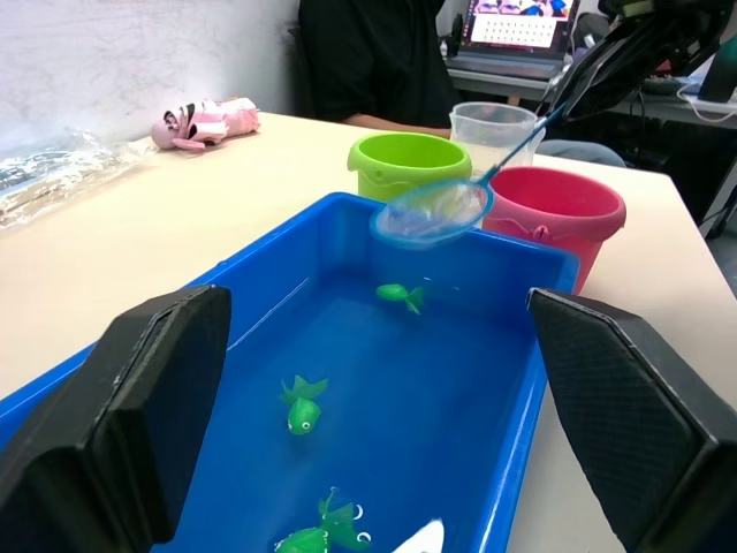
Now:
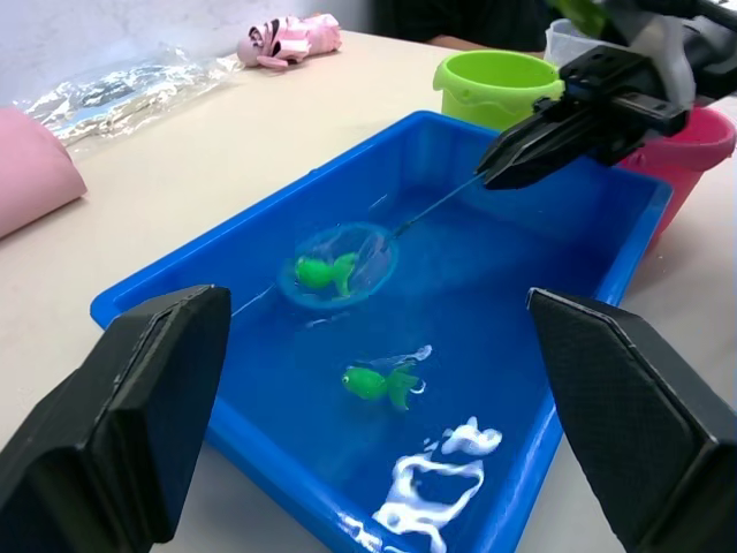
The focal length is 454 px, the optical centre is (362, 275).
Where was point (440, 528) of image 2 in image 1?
out of view
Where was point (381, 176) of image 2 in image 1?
[303, 256]
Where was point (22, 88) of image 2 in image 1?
out of view
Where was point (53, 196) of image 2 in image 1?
out of view
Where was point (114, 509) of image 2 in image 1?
on the gripper
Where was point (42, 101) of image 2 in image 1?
out of view
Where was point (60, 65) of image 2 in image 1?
out of view
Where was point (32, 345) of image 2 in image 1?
out of view
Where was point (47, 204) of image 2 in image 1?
out of view
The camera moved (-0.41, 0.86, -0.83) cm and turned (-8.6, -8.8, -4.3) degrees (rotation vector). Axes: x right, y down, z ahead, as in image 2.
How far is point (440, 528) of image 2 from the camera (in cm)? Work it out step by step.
Same point in image 1: out of view, so can't triangulate
Depth: about 18.6 cm
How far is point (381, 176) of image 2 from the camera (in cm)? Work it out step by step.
Same point in image 1: (303, 256)
Lens distortion: small
With the camera's turn undone = (303, 256) rotated by (8.6, 8.8, 4.3) degrees = (377, 185)
Shift in y = 185 - 176 = 9 px, too small to triangulate
Depth: about 34.4 cm
